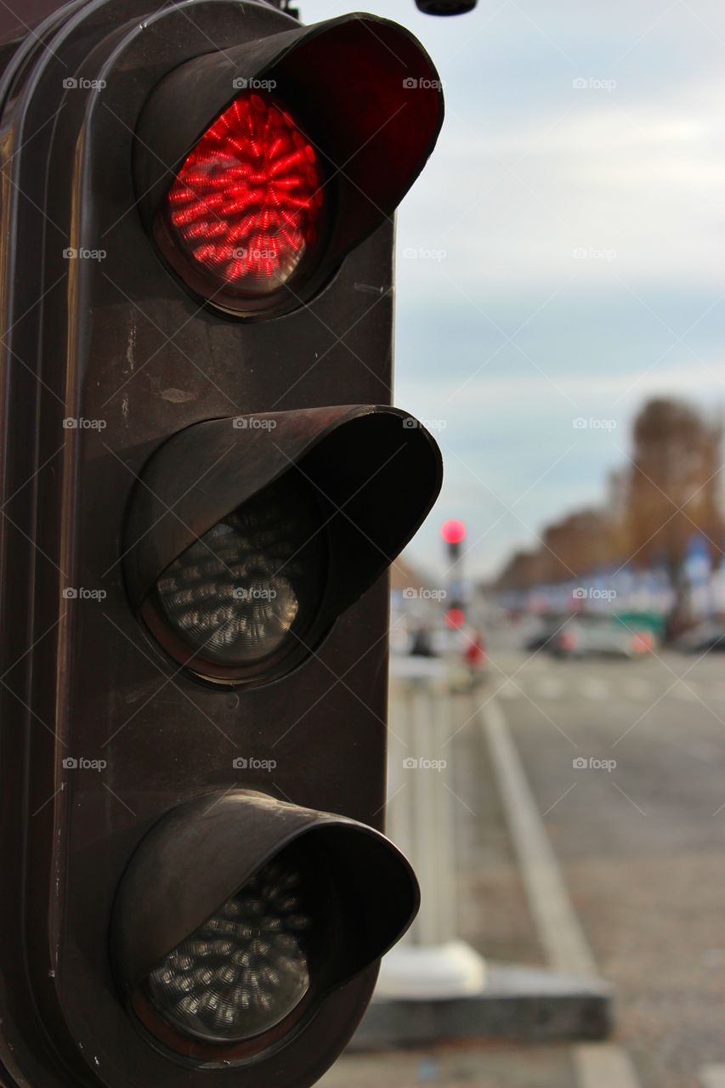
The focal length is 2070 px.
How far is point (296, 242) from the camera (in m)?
1.971
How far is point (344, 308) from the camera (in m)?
1.981
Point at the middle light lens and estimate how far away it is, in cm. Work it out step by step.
Pixel: (251, 578)
Edges: (189, 654), (314, 495)
Size in the image = √((314 - 189)² + (654 - 495)²) = 202 px
Physical size ≈ 18.2 cm
Depth = focal length · physical size / size in the image = 2070 · 18.2 / 202 = 186.5 cm
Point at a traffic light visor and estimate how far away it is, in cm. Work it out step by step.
Pixel: (272, 531)
Edges: (142, 620), (422, 427)
Size in the image = √((422 - 142)² + (620 - 427)²) = 340 px
Physical size ≈ 30.6 cm
Depth = focal length · physical size / size in the image = 2070 · 30.6 / 340 = 186.3 cm
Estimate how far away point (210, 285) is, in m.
1.892
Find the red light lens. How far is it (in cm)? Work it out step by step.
Pixel: (245, 204)
Edges: (225, 303), (269, 95)
Size in the image = √((269 - 225)² + (303 - 95)²) = 213 px
Physical size ≈ 19.9 cm
Depth = focal length · physical size / size in the image = 2070 · 19.9 / 213 = 193.4 cm
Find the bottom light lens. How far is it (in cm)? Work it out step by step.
Pixel: (240, 963)
Edges: (182, 1033), (302, 878)
Size in the image = √((302 - 182)² + (1033 - 878)²) = 196 px
Physical size ≈ 17.0 cm
Depth = focal length · physical size / size in the image = 2070 · 17.0 / 196 = 179.5 cm
